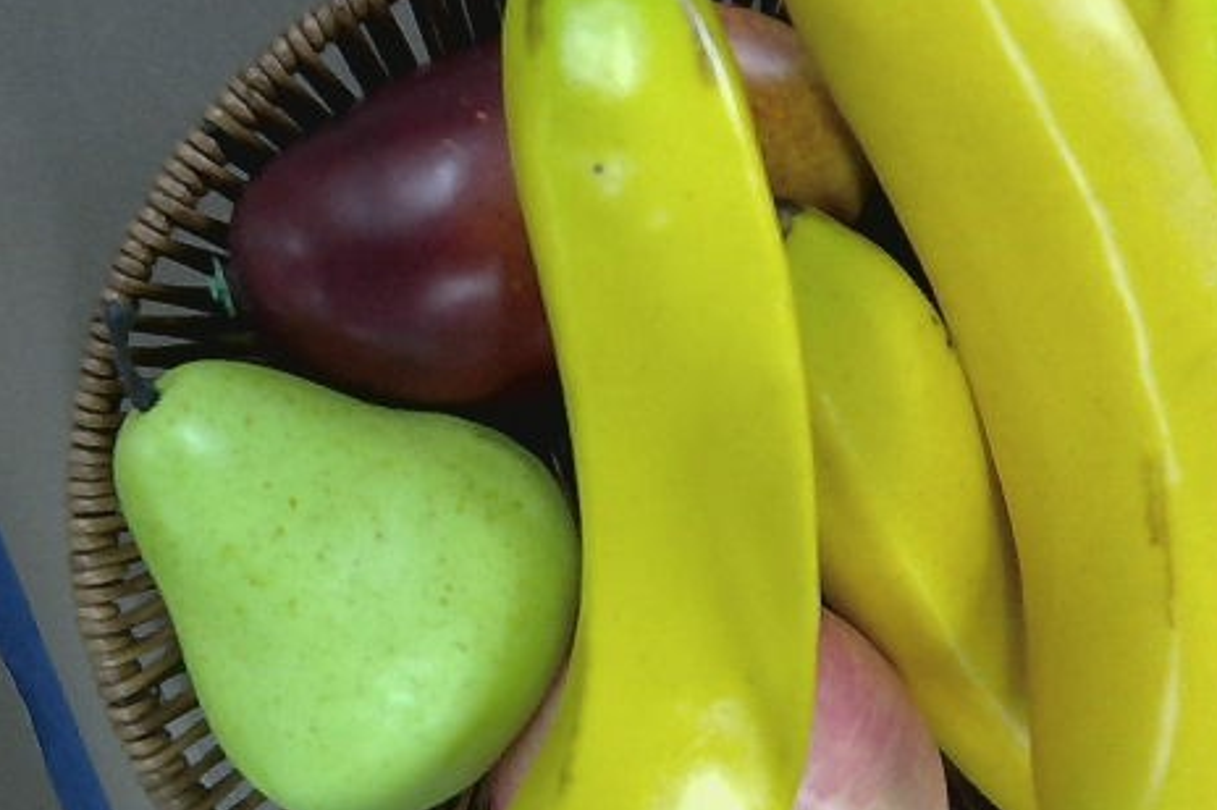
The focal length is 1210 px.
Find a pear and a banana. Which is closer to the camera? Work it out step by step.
Pear: at (365, 567), depth ≈ 19.4 cm
Banana: at (990, 69), depth ≈ 17.1 cm
Comparison: 17.1 < 19.4
Closer to the camera: banana
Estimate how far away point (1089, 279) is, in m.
0.17
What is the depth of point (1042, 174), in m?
0.17
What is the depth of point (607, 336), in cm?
16.4
